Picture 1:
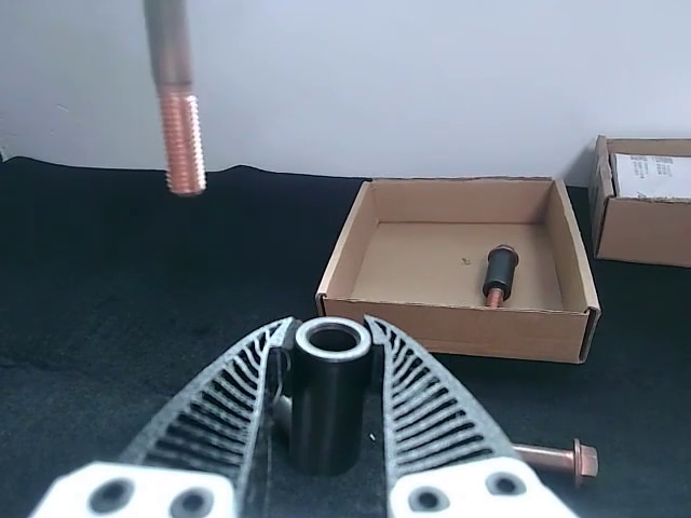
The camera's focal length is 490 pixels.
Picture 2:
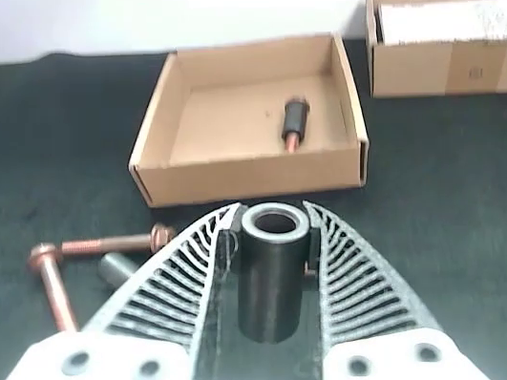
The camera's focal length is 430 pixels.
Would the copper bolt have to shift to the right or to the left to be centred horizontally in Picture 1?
left
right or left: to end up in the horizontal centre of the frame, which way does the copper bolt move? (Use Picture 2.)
right
